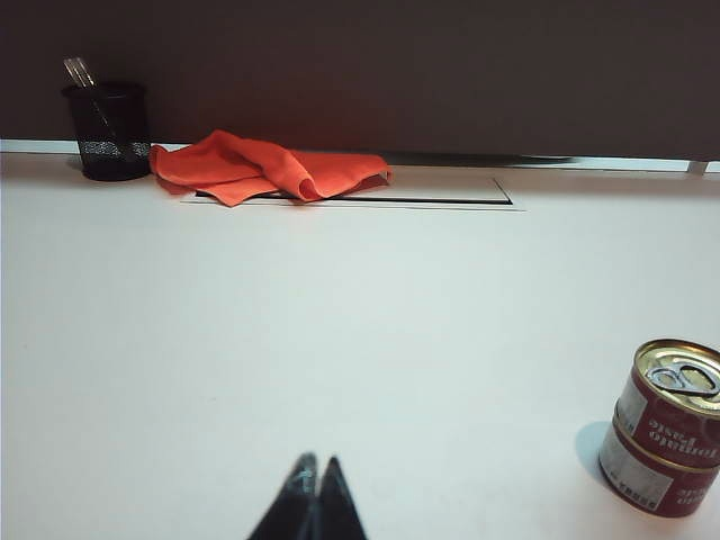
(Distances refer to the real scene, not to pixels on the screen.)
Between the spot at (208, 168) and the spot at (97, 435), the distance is four hundred twenty-three millimetres.
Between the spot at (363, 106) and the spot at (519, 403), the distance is four hundred seventy-six millimetres.
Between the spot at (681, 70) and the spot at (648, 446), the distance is six hundred nine millimetres.
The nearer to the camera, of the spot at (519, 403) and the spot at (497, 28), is the spot at (519, 403).
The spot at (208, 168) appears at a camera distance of six hundred forty-six millimetres.
